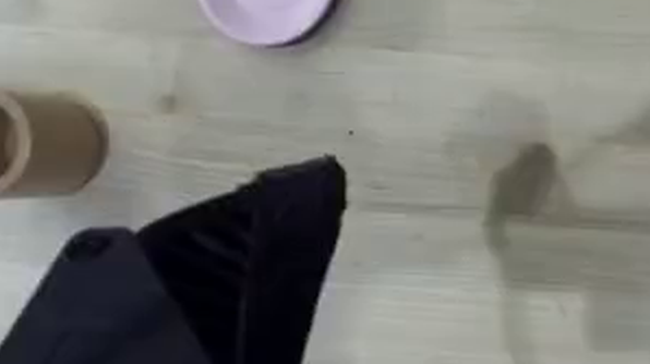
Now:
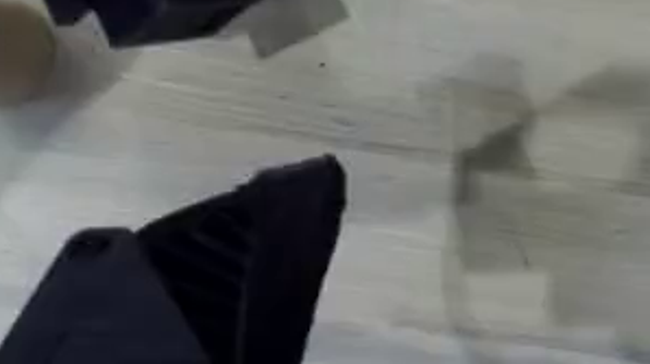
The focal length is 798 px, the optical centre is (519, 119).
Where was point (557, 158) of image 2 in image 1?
[584, 203]
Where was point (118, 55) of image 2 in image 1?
[160, 140]
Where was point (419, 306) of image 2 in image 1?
[462, 361]
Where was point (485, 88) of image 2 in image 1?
[509, 142]
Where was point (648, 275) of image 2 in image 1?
out of view
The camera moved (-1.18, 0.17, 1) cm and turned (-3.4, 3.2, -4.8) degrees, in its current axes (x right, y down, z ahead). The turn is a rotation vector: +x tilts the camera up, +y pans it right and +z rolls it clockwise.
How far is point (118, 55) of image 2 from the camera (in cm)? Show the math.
In image 1: (160, 140)
Lens distortion: small
With the camera's turn undone = (160, 140) rotated by (3.4, -3.2, 4.8) degrees = (106, 60)
Disparity in x = 106 - 118 = -12 px
Pixels from centre = 106 - 519 = -413 px
Depth = (focal length * move right - pixels from centre * move ahead) / disparity = (798 * (-1.18) - (-413) * 1) / (-12) = (-941.64 - (-413)) / (-12) = -528.64 / (-12) = 44.1 cm
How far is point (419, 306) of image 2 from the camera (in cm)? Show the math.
In image 1: (462, 361)
Lens distortion: small
With the camera's turn undone = (462, 361) rotated by (3.4, -3.2, 4.8) degrees = (400, 304)
Disparity in x = 400 - 419 = -19 px
Pixels from centre = 400 - 519 = -119 px
Depth = (focal length * move right - pixels from centre * move ahead) / disparity = (798 * (-1.18) - (-119) * 1) / (-19) = (-941.64 - (-119)) / (-19) = -822.64 / (-19) = 43.3 cm
